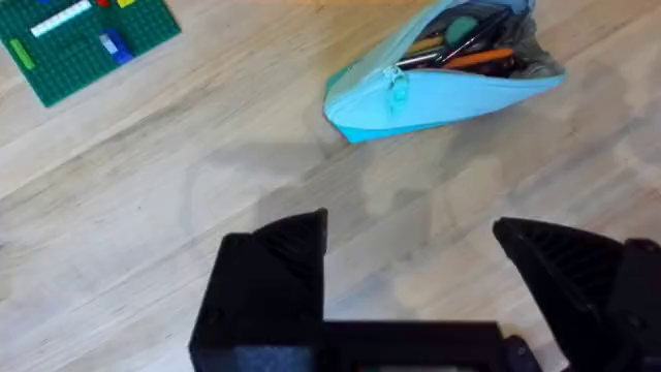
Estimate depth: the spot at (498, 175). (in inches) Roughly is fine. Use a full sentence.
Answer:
Measured from the camera, the spot at (498, 175) is 17 in away.
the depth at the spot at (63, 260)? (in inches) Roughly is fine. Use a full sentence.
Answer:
The distance between the lens and the spot at (63, 260) is 16 in.
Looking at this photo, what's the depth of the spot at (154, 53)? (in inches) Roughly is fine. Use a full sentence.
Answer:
The estimated depth of the spot at (154, 53) from the camera is 16 in.
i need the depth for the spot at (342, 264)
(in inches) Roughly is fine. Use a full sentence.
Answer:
The spot at (342, 264) sits 17 in from the camera.
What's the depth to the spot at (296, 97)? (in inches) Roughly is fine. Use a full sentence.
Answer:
In this image, the depth of the spot at (296, 97) is roughly 16 in.
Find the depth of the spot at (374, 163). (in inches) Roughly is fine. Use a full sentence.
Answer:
The image puts the spot at (374, 163) at a depth of 17 in.
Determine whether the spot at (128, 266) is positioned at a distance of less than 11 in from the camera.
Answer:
Nope
